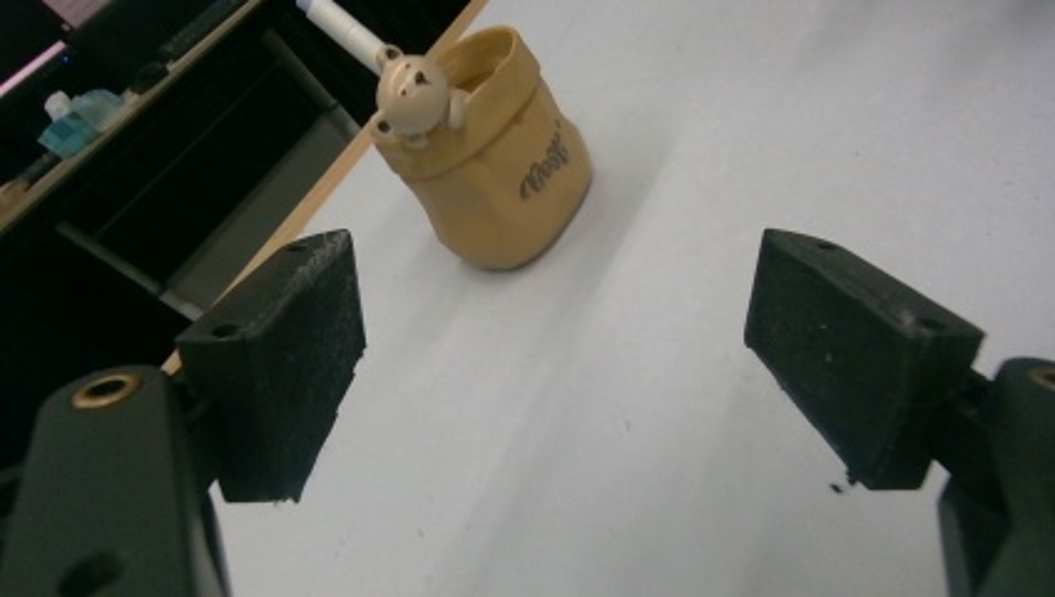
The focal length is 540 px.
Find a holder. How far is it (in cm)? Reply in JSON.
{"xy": [498, 175], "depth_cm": 22.0}
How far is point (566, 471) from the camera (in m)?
0.18
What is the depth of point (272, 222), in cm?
165.2
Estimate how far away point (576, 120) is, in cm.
31.2
